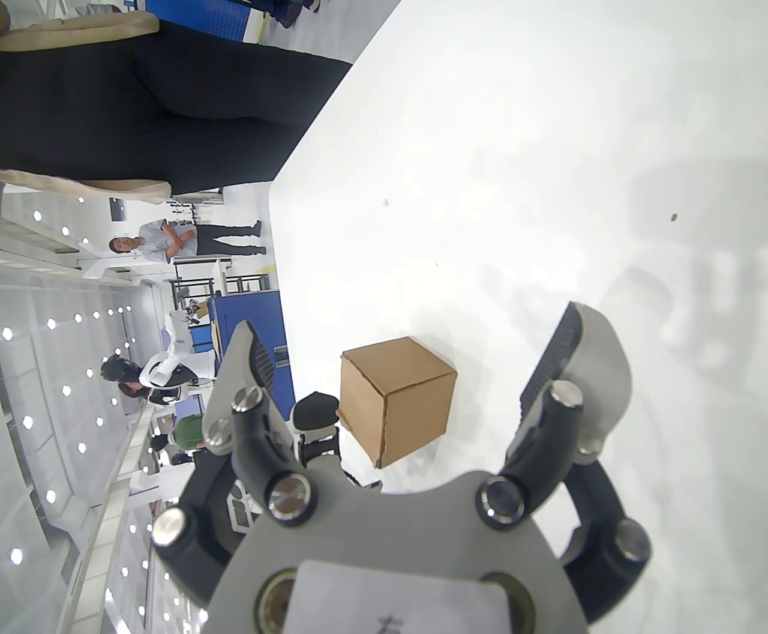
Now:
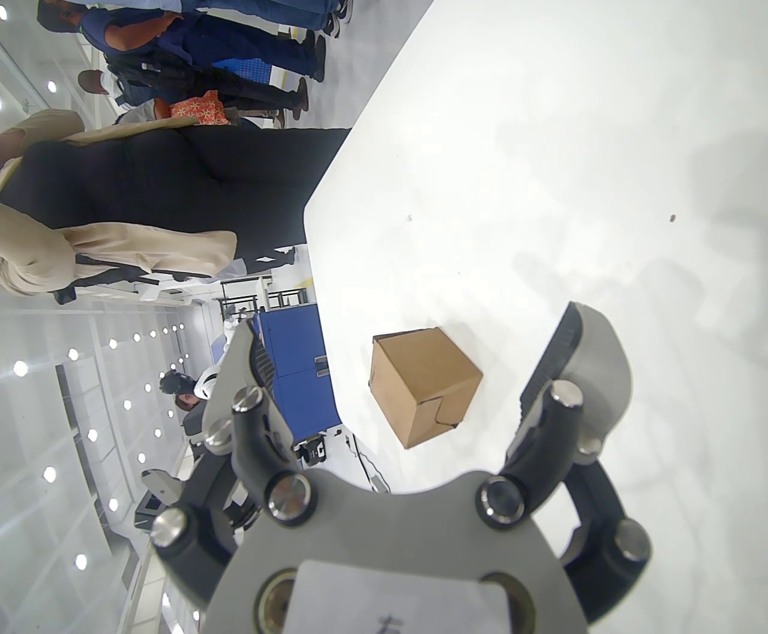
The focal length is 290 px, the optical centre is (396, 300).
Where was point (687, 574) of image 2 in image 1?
[652, 587]
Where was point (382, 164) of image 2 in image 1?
[357, 145]
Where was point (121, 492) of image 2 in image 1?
[59, 483]
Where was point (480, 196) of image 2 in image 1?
[462, 186]
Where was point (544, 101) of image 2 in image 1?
[540, 87]
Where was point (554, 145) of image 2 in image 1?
[546, 136]
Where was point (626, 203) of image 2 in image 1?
[619, 204]
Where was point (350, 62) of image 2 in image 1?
[328, 40]
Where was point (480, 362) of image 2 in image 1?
[451, 363]
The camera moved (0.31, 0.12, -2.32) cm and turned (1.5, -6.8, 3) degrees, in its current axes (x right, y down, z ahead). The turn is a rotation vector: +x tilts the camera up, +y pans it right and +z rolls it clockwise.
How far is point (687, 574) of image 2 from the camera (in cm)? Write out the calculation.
In image 1: (652, 587)
Lens distortion: too large to triangulate
Estimated depth ~ 15.4 cm
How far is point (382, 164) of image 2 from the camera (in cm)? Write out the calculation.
In image 1: (357, 145)
Lens distortion: small
With the camera's turn undone = (357, 145) rotated by (-1.5, 6.8, -3) degrees = (384, 157)
Disparity in y = 157 - 164 = -7 px, too small to triangulate
Estimated depth ~ 37.6 cm
